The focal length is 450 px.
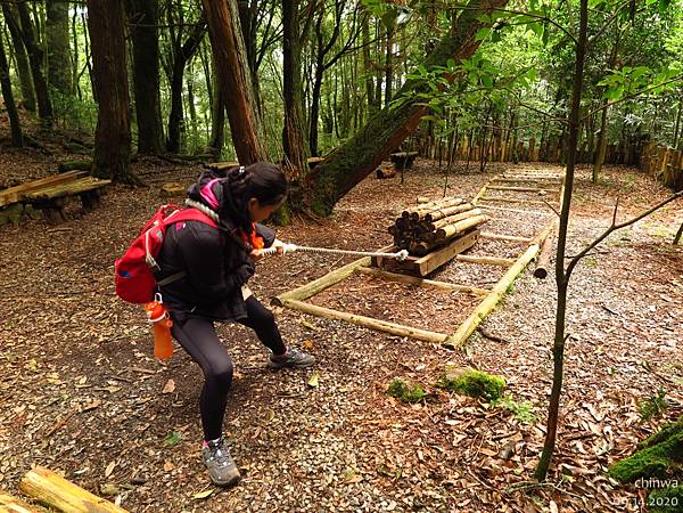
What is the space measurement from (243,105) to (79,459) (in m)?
5.07

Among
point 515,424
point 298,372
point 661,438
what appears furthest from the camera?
point 298,372

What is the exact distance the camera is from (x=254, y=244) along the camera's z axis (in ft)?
9.52

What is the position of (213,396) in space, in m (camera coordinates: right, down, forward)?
(-0.67, 0.73, 2.37)

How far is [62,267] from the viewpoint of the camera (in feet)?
18.0

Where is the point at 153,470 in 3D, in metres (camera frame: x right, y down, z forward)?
(-1.05, 1.19, 2.52)

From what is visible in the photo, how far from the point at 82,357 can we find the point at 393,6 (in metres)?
3.52

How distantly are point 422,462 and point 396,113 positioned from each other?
244 inches

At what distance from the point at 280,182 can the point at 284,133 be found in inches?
211

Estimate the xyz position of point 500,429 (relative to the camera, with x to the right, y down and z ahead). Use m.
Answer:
(0.94, 1.02, 2.68)

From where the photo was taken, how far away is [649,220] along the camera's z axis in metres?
7.73

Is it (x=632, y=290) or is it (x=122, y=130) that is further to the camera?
(x=122, y=130)

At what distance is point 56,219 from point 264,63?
16460 millimetres

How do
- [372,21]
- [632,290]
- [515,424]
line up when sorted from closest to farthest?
[515,424]
[632,290]
[372,21]

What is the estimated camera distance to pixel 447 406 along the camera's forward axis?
9.55 feet

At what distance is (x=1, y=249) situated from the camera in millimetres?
6000

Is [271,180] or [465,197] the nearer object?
[271,180]

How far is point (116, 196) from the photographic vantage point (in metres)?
8.46

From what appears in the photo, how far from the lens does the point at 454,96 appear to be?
82.3 inches

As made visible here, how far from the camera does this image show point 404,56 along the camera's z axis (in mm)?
11781

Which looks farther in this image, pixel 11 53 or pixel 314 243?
pixel 11 53

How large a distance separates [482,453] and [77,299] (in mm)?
4214

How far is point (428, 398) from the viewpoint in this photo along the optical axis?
2998 millimetres
